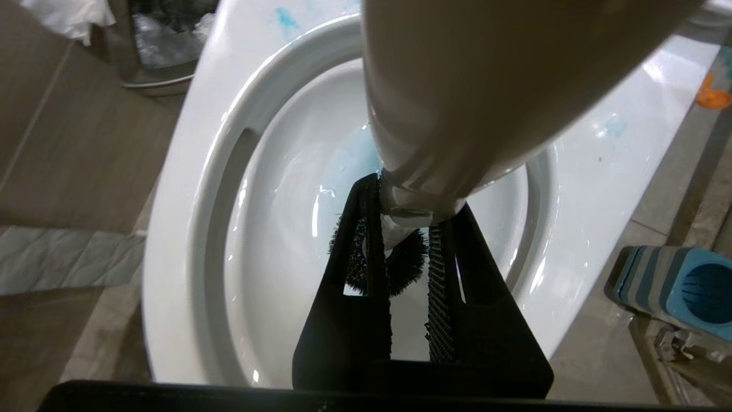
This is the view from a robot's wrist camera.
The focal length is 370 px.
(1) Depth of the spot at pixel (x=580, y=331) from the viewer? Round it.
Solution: It's about 66 centimeters away.
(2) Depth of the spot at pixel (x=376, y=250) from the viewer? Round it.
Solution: It's about 10 centimeters away.
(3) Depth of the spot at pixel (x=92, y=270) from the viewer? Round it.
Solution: It's about 56 centimeters away.
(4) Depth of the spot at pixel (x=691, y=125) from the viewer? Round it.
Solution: It's about 68 centimeters away.
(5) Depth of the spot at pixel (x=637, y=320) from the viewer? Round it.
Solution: It's about 63 centimeters away.
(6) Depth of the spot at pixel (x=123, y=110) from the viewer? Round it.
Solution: It's about 62 centimeters away.
